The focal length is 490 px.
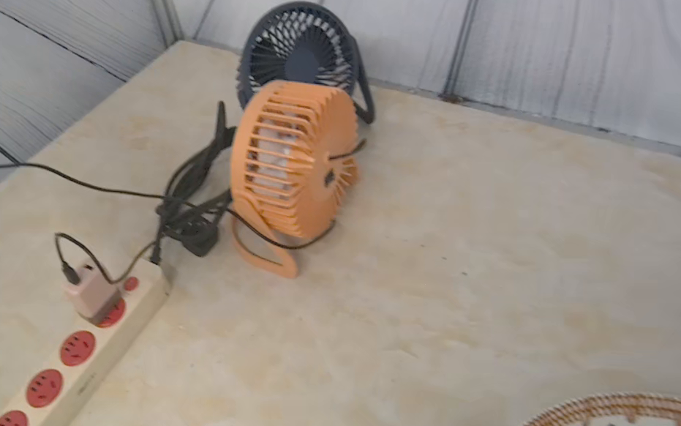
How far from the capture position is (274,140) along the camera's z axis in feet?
1.390

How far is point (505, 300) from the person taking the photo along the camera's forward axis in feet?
1.472

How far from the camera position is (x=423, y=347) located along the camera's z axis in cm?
42.2

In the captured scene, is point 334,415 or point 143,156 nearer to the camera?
point 334,415

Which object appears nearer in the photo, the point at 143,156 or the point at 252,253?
the point at 252,253

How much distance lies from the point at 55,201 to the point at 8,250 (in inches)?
3.43

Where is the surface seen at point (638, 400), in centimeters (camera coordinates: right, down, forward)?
(17.5, 11.0, 35.1)

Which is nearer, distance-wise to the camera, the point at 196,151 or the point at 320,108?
the point at 320,108

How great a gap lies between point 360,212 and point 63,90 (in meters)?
0.535

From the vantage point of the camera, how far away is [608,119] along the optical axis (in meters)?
0.583

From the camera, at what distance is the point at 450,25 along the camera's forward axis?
63.0 centimetres

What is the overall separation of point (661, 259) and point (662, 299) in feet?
0.121

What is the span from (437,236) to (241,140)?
0.202 metres

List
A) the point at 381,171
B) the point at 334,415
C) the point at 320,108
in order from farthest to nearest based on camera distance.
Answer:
the point at 381,171 > the point at 320,108 > the point at 334,415

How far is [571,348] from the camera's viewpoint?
0.418 meters

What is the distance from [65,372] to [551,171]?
488 millimetres

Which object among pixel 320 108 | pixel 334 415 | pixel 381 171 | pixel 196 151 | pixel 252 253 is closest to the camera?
pixel 334 415

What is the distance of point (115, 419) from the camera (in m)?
0.386

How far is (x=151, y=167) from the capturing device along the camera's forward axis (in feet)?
2.010

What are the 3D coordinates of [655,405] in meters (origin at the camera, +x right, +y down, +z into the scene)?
(0.184, 0.111, 0.349)

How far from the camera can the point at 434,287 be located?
46.1 cm

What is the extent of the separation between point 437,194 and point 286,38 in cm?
21.6

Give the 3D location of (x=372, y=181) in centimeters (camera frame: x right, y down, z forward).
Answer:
(2.8, -2.8, 55.6)
